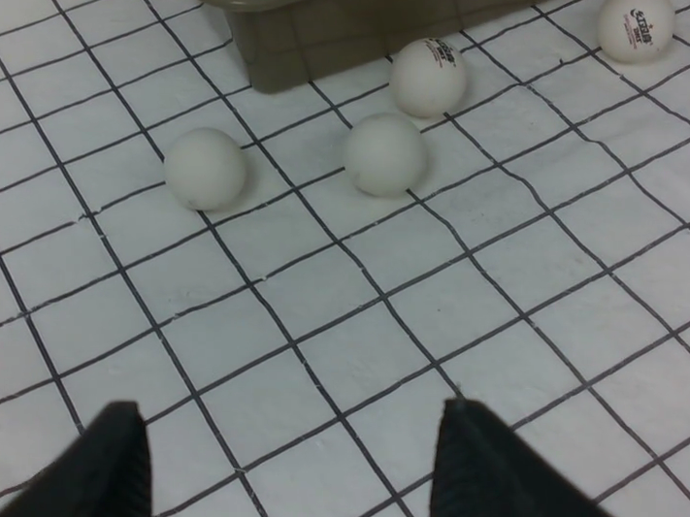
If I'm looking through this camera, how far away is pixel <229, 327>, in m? 0.39 m
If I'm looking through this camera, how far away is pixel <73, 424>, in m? 0.36 m
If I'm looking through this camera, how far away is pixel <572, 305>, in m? 0.40 m
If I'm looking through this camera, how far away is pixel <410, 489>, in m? 0.35 m
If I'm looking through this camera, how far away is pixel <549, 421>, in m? 0.37 m
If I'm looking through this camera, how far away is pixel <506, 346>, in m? 0.39 m
